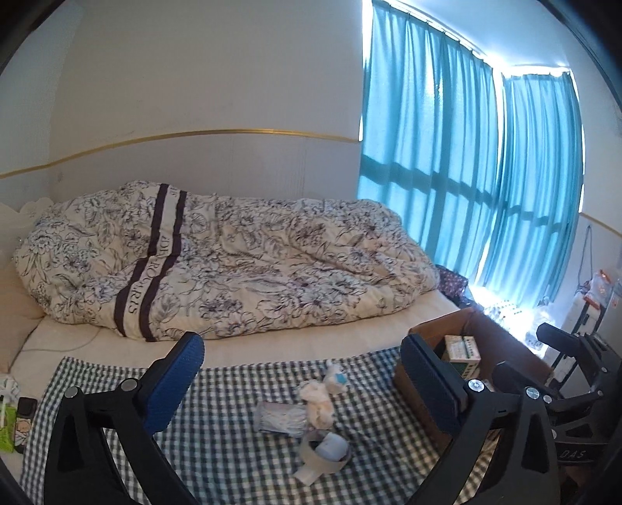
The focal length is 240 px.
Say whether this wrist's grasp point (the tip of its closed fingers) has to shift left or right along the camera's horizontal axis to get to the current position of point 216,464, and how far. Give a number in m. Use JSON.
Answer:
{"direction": "left", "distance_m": 0.138}

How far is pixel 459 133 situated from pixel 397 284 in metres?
1.658

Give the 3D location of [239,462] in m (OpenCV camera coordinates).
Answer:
(-0.101, 0.318, 0.283)

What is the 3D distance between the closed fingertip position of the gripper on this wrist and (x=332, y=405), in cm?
33.6

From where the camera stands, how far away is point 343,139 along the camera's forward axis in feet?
4.002

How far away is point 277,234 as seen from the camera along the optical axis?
0.873m

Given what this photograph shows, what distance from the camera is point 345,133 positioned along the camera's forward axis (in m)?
1.209

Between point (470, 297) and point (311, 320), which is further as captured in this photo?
point (470, 297)

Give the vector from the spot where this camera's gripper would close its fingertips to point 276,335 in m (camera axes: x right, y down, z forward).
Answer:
(-0.063, 0.143, 0.472)

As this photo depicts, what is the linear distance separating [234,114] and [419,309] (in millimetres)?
1239

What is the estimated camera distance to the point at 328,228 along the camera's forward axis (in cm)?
85.0

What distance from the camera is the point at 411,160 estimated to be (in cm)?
141.0

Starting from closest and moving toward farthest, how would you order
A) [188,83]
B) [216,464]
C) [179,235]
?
[216,464]
[179,235]
[188,83]

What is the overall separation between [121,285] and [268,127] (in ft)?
3.373

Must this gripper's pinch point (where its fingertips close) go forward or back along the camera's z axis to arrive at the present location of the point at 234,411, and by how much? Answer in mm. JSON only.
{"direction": "forward", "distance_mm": 250}

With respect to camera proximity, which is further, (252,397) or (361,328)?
(361,328)

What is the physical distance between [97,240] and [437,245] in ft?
7.337

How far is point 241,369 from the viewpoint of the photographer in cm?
47.7

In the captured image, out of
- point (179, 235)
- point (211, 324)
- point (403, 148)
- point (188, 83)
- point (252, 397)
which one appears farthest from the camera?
point (403, 148)

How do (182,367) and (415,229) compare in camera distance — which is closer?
(182,367)

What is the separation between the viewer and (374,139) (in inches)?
51.96

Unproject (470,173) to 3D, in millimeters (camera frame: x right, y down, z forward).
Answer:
(1447, -800, 1560)

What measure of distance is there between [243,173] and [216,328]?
2.962 feet

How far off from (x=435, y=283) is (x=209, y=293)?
75.1 cm

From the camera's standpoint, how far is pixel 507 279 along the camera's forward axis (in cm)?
169.1

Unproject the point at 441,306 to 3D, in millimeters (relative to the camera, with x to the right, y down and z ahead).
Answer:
(482, 136, 718)

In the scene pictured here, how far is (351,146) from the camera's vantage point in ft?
4.090
